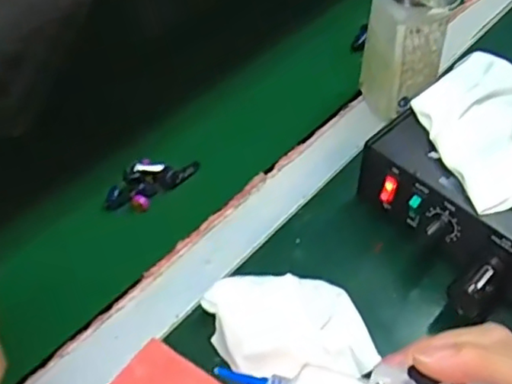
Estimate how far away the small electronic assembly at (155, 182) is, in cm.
45.4
